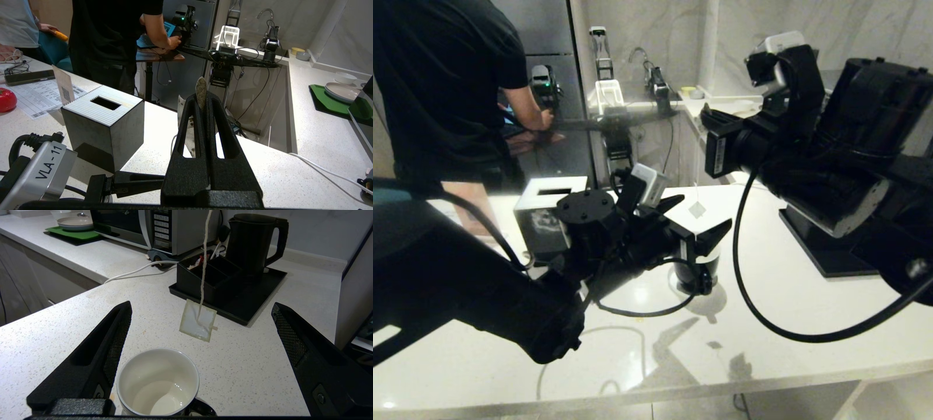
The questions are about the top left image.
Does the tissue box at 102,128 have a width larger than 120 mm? yes
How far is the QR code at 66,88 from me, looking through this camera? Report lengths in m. Roughly 0.57 m.
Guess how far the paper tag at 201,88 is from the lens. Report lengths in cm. The depth is 12 cm.
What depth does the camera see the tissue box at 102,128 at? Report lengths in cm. Estimated at 39 cm.
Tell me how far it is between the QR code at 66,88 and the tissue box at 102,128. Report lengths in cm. My estimate is 28 cm.
